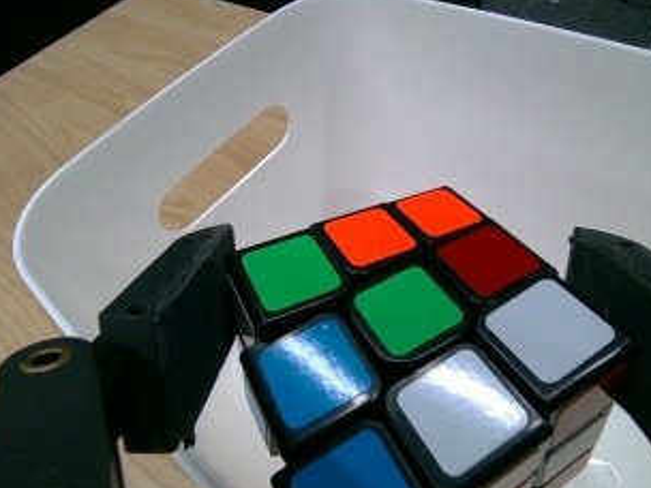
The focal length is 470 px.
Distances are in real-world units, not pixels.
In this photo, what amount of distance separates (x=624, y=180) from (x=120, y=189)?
0.206 metres

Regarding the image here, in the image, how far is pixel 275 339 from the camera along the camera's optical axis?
0.267 ft

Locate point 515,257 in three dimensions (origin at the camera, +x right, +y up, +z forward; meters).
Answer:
(0.036, -0.003, 0.086)

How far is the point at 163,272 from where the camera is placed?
0.080 m

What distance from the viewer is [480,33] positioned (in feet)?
0.609

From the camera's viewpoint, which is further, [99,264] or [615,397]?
[99,264]

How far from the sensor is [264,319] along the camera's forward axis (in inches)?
3.15

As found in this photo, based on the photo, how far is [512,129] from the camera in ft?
0.677

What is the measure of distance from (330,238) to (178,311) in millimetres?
33

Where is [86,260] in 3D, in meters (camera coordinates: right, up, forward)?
(-0.089, -0.006, 0.182)

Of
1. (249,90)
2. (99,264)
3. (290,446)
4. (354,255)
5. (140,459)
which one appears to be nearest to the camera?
(290,446)

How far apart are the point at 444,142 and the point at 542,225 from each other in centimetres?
6.7

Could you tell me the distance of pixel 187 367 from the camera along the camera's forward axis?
0.077 m

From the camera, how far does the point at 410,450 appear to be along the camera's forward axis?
0.206ft

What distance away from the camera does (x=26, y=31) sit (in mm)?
912

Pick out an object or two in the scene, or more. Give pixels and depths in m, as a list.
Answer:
- scrambled puzzle cube (412, 328): 0.077 m
- white bin (125, 187): 0.191 m

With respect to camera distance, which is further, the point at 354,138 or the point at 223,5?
the point at 223,5

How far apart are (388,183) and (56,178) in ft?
0.596
